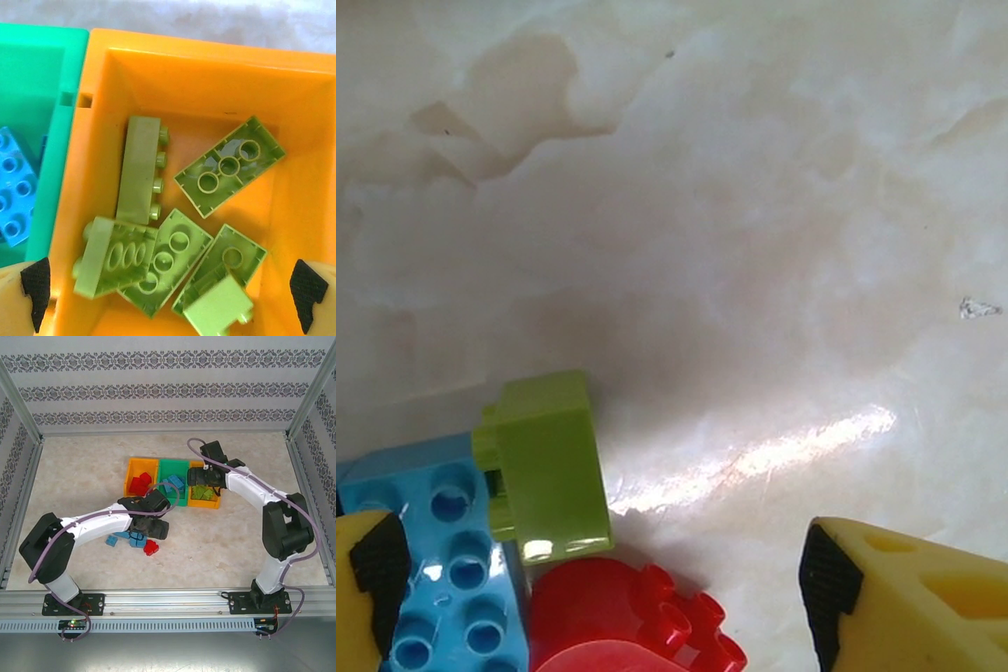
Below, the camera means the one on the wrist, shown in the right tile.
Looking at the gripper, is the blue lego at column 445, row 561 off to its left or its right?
left
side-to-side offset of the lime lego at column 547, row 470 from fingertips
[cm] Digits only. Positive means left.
+1.1
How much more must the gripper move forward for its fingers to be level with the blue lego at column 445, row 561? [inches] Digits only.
0.7
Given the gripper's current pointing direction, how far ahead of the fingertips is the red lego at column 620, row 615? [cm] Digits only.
1.5
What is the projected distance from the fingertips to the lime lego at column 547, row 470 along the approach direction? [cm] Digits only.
1.6
